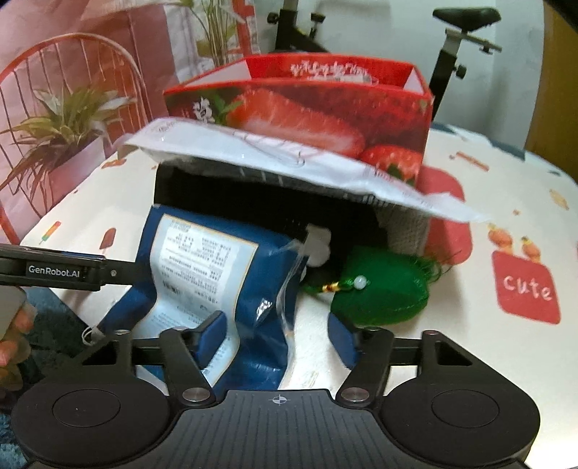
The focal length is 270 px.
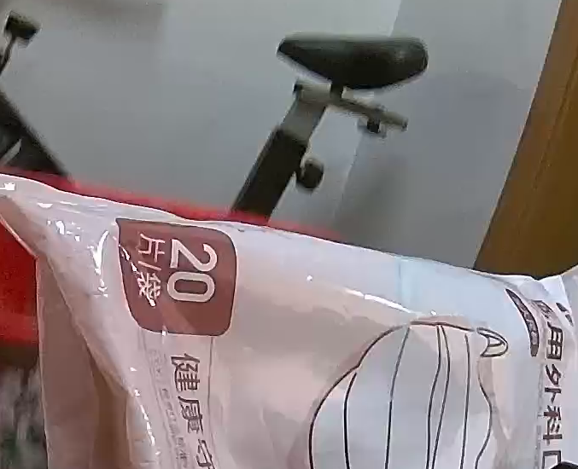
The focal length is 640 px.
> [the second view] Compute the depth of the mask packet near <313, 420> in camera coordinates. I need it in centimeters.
about 13.7 cm
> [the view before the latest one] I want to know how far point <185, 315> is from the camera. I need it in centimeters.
about 19.8 cm
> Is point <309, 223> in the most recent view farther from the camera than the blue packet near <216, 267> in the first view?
yes
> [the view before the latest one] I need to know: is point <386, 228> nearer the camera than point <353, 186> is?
no
